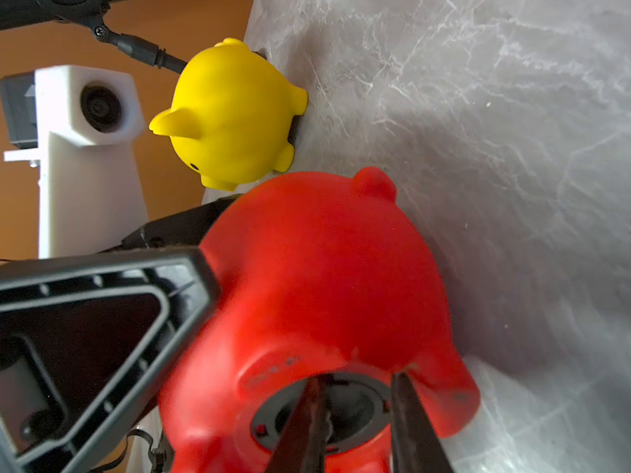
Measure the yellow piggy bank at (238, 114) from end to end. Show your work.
Physical size: about 10.5 cm
Endpoints: (195, 170), (275, 68)
Size in the image = sqrt((275 - 195)^2 + (170 - 68)^2) = 130 px
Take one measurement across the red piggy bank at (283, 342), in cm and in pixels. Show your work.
Physical size: about 7.6 cm
Endpoints: (188, 348), (450, 333)
Size in the image = sqrt((450 - 188)^2 + (348 - 333)^2) = 262 px
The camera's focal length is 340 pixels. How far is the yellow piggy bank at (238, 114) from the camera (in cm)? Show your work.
Distance = focal length * physical size / size in the image = 340 * 10.5 / 130 = 27.5 cm
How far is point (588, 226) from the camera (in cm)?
11.1
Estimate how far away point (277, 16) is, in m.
0.45
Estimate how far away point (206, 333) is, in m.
0.09
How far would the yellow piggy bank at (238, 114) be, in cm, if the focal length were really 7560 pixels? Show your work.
Distance = focal length * physical size / size in the image = 7560 * 10.5 / 130 = 610.6 cm
